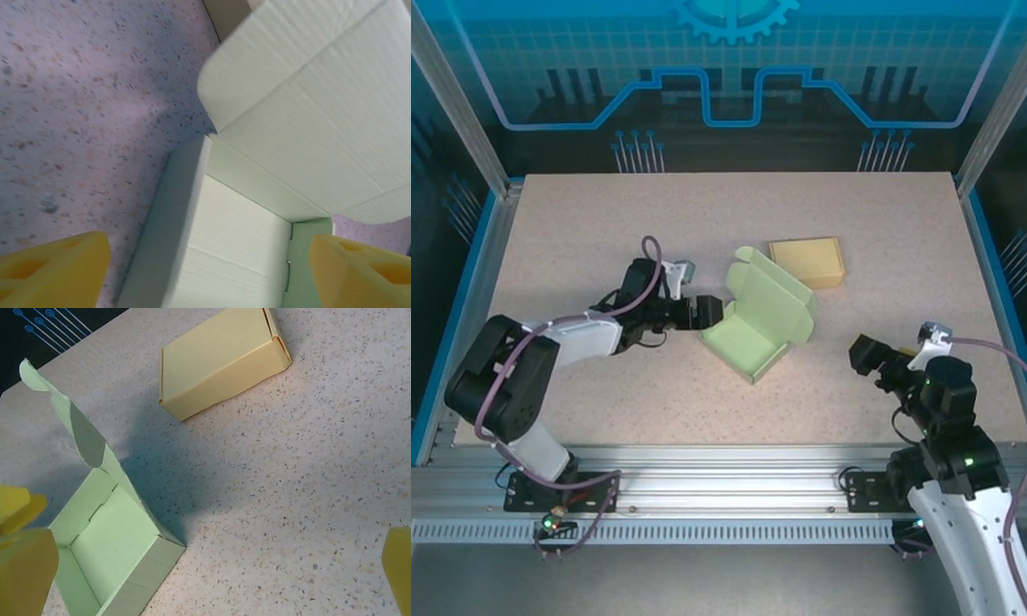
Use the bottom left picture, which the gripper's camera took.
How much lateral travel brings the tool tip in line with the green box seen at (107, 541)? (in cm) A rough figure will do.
Left by 12 cm
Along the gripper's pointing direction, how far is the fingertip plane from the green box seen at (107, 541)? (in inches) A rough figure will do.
Roughly 8 in
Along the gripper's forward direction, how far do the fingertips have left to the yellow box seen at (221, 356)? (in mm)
Roughly 282 mm
